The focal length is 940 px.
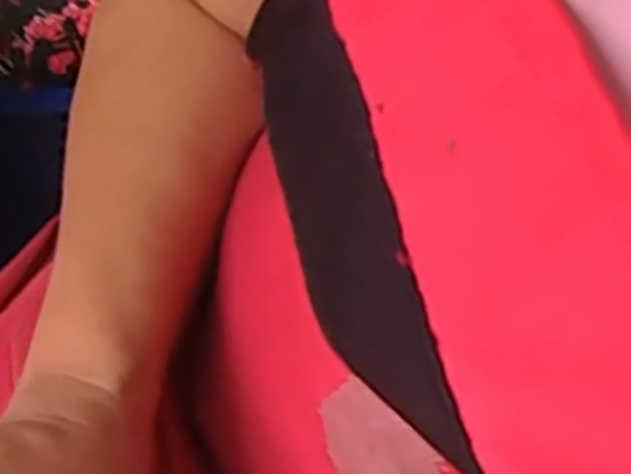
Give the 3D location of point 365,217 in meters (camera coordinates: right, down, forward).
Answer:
(0.010, -0.004, 0.215)

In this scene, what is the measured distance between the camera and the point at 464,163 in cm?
19.7

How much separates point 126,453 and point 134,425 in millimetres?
13

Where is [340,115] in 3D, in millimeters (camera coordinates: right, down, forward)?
(5, -28, 223)

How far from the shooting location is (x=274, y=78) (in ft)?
0.819

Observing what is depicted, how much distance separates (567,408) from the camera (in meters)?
0.181

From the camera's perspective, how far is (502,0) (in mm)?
195

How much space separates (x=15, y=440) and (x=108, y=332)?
0.050 metres

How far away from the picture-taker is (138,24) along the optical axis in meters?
0.362

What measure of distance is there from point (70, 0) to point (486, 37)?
25.41 inches

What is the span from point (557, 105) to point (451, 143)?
2.1 centimetres

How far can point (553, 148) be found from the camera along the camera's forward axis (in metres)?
0.189

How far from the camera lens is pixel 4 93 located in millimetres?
793

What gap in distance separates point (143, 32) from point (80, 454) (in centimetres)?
18.6

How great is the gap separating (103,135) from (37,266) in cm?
14.9

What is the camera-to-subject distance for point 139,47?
1.163 feet

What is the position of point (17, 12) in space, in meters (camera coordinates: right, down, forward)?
(-0.256, -0.195, 0.781)

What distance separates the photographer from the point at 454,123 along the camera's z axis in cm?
20.0
